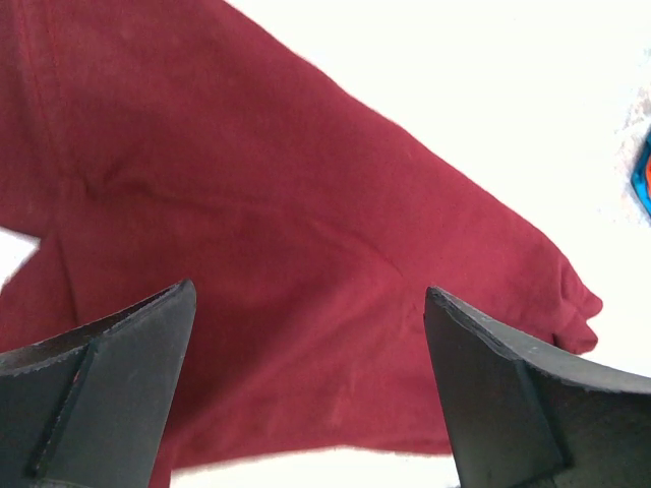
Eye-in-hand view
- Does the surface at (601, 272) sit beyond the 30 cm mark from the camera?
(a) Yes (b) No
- a
